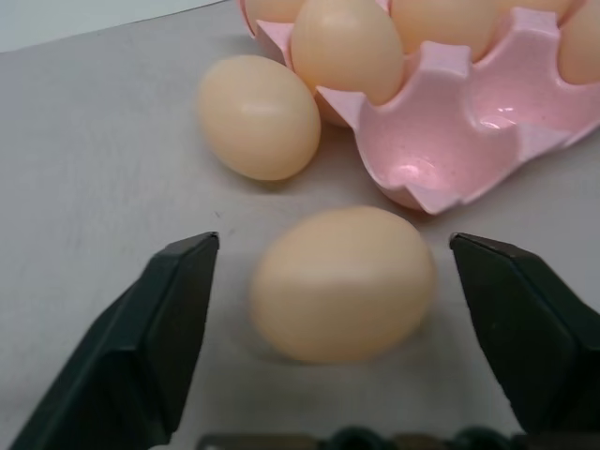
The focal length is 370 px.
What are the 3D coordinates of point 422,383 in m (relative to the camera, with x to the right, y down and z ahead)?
(0.033, 0.042, 0.099)

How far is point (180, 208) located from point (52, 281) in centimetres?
4.7

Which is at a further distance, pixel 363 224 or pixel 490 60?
pixel 490 60

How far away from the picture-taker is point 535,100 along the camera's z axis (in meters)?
0.147

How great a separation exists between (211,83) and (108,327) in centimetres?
9.3

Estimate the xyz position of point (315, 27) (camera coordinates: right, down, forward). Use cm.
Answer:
(0.5, -6.7, 12.4)

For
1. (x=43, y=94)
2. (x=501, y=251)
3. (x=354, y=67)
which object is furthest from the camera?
(x=43, y=94)

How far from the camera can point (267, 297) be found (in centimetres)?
9.1

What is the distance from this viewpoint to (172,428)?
69 mm

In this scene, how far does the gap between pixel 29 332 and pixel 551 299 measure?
0.134m

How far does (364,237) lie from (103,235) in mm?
91

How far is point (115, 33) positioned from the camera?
0.637 feet

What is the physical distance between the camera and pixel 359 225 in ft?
0.311

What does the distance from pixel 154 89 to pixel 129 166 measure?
0.159ft

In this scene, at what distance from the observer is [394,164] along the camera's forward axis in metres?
0.132

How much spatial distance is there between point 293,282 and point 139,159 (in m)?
0.095

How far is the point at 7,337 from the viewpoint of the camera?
0.353 feet

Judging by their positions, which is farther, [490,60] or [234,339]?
[490,60]

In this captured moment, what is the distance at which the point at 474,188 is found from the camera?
0.122m

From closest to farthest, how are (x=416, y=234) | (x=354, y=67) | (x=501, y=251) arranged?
1. (x=501, y=251)
2. (x=416, y=234)
3. (x=354, y=67)

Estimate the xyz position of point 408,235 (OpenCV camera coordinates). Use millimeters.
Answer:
(28, 2, 96)

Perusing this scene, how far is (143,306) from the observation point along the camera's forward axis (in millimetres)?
65
